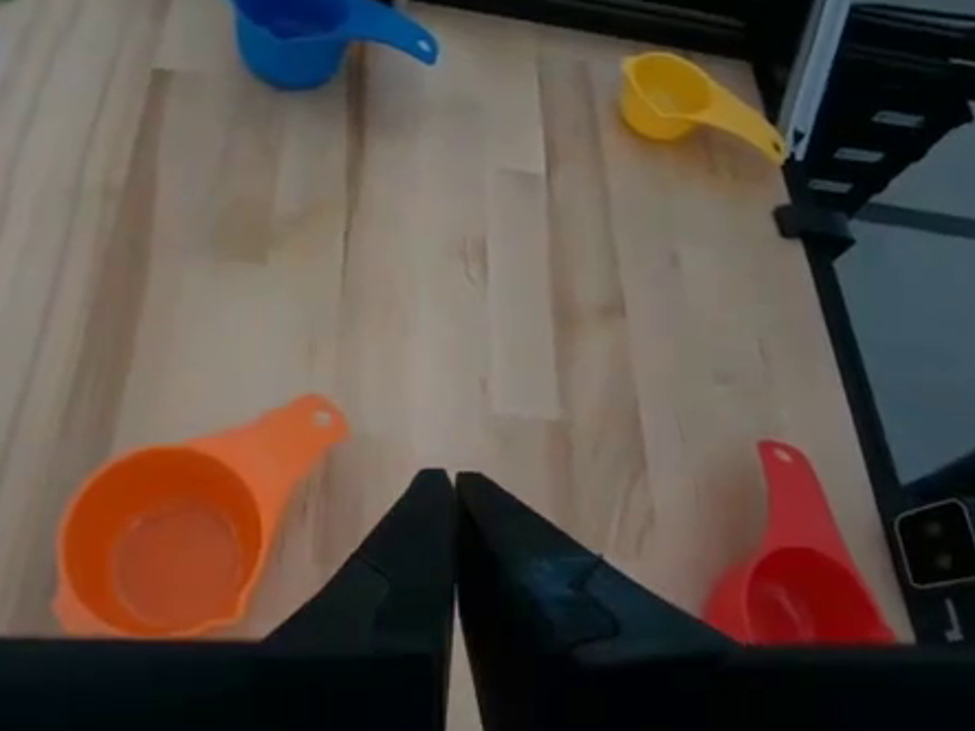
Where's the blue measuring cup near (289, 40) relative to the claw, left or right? left
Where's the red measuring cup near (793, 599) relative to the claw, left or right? right
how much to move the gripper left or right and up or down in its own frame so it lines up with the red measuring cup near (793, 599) right by 19.9 centimetres, down by 17.9 centimetres
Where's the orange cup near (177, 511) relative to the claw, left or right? left
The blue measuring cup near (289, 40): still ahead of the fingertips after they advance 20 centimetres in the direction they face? yes
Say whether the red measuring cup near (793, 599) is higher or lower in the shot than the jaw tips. lower
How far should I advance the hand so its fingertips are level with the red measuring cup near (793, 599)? 22.0 centimetres
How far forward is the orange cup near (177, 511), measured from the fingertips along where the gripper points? 21.5 centimetres
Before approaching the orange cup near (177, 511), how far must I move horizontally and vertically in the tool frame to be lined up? left by 12.1 centimetres, down by 12.3 centimetres
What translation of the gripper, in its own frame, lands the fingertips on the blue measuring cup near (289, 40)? left by 8.2 centimetres, up by 10.9 centimetres, forward by 40.4 centimetres
